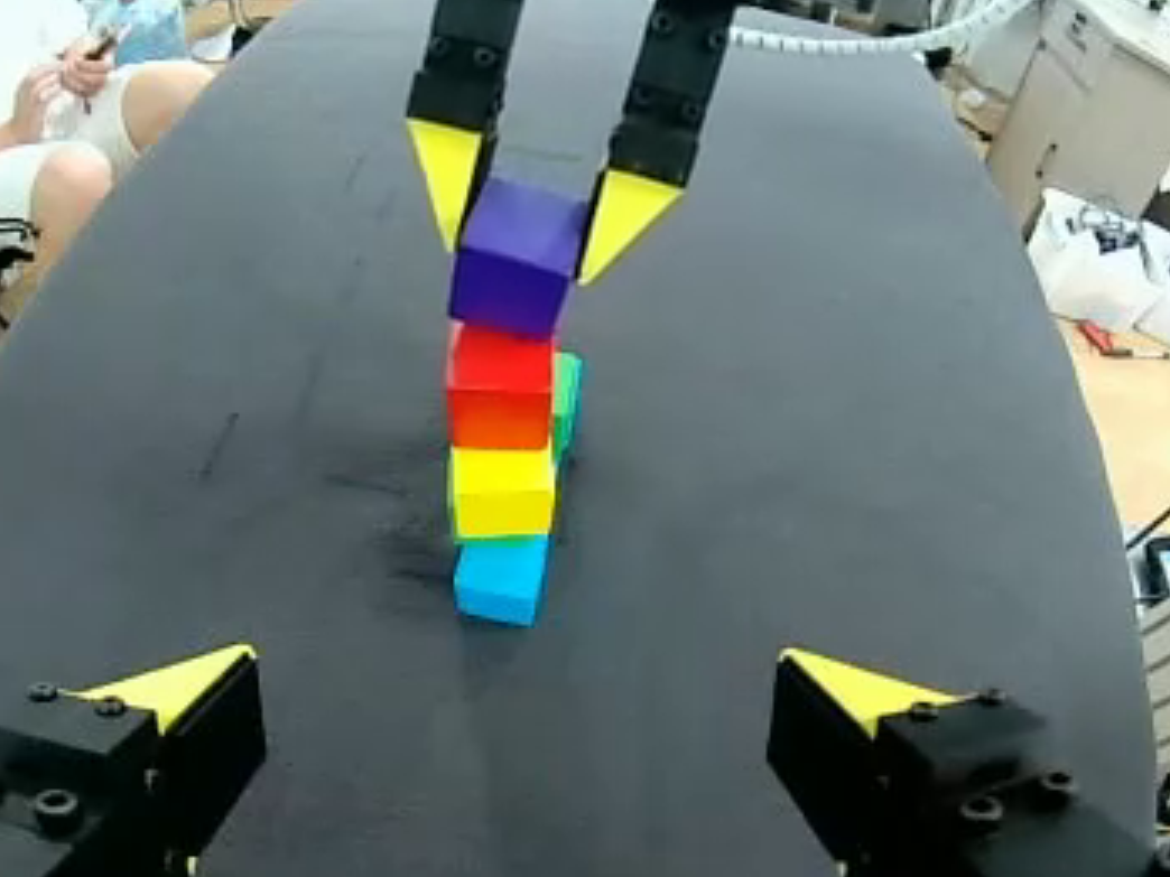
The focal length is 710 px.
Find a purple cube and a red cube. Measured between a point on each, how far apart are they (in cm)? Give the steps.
Purple cube: pixel (516, 267), depth ≈ 18.4 cm
Red cube: pixel (499, 378), depth ≈ 20.1 cm
Offset in the image plane ≈ 2.9 cm
Depth offset = 20.1 - 18.4 = 1.7 cm
Total distance = √(offset in the image plane² + depth offset²) = √(2.9² + 1.7²) = 3.4 cm
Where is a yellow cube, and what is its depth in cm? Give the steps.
Location: (499, 485)
Edge pixels: (452, 493), (553, 493)
Size in the image = 553 - 452 = 101 px
Real size ≈ 3.1 cm
Distance from the camera = focal length × real size / size in the image = 710 × 3.1 / 101 = 21.8 cm
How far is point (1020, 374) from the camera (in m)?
0.37
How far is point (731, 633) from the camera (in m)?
0.27
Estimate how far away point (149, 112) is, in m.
0.96
